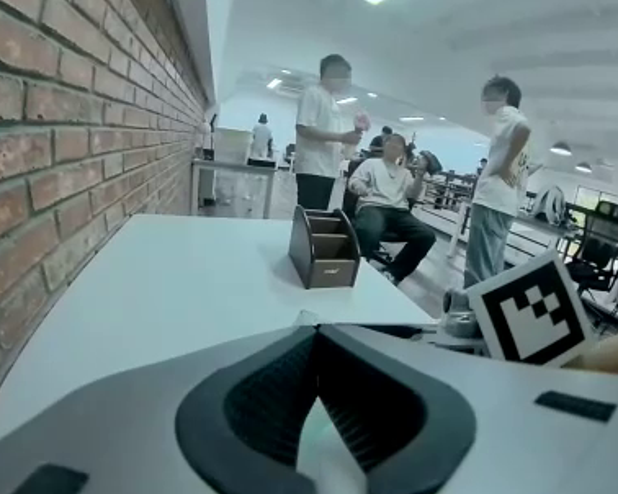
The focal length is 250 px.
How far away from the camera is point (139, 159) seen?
2.062ft

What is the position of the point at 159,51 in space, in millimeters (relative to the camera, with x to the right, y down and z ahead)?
(-498, -615, 576)

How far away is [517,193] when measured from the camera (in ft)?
3.816

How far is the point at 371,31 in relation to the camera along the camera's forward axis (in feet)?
8.432

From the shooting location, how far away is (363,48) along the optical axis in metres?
2.721

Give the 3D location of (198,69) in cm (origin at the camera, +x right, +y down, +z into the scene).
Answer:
(-73.0, -112.3, 126.4)

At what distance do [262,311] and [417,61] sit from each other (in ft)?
13.917

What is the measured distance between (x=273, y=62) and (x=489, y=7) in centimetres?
289.5

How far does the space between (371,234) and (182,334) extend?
1.676 m

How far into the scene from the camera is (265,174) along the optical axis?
216.4 cm

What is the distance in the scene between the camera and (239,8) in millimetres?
2132

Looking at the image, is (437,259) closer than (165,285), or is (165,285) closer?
(165,285)

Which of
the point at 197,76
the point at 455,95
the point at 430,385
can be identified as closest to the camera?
the point at 430,385

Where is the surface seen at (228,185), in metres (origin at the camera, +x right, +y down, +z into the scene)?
(-1.265, -0.934, 3.638)

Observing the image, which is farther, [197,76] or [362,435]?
[197,76]

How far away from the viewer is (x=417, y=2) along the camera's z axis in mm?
1978

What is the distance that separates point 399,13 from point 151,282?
3979 millimetres

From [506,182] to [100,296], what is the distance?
1.724m

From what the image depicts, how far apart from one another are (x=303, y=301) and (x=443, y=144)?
488.5cm

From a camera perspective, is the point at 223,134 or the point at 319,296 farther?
the point at 223,134

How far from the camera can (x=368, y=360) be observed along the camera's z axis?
0.265ft

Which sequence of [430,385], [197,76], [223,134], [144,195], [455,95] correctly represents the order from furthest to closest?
[455,95]
[223,134]
[197,76]
[144,195]
[430,385]

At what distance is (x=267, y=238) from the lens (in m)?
0.643
